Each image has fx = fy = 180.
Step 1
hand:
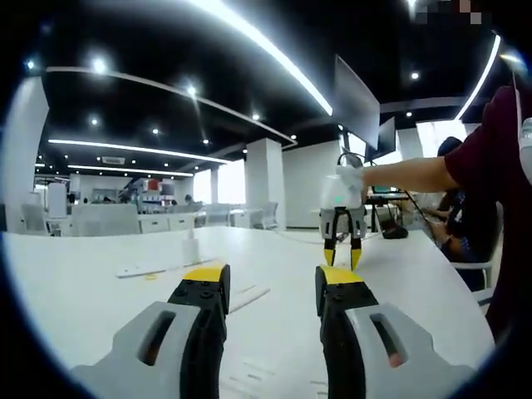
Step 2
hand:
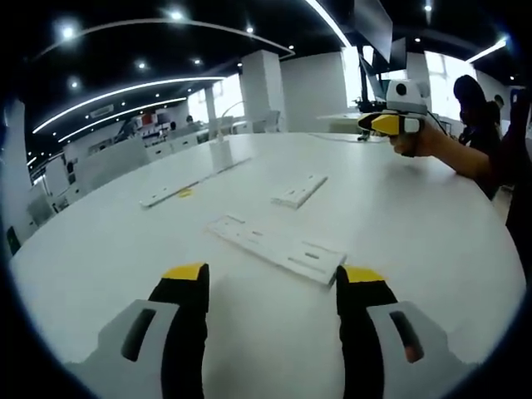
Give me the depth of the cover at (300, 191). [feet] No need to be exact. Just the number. 1
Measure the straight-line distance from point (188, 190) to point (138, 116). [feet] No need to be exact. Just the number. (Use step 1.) 12
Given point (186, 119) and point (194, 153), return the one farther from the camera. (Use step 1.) point (194, 153)
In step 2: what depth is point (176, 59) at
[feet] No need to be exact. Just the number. 10
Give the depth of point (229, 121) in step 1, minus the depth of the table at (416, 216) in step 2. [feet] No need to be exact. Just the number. 13
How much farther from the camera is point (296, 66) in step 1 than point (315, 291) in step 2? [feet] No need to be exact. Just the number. 7
